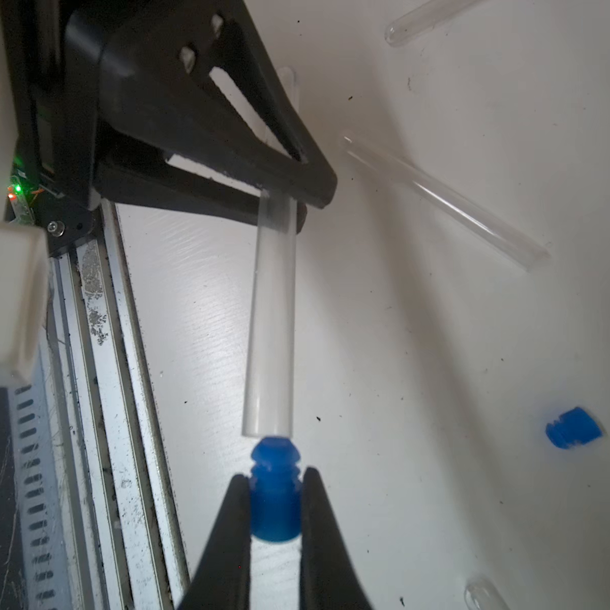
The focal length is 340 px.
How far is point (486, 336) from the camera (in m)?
0.211
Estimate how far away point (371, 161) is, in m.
0.248
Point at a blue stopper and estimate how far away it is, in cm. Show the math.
Pixel: (276, 486)
Opposite edges: (250, 489), (300, 489)
Span in the image = 300 - 250 = 50 px
Actual span: about 1.3 cm
Distance = focal length * actual span / span in the image = 340 * 1.3 / 50 = 8.8 cm
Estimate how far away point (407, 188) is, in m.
0.238
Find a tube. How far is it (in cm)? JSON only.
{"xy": [486, 225], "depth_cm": 22.1}
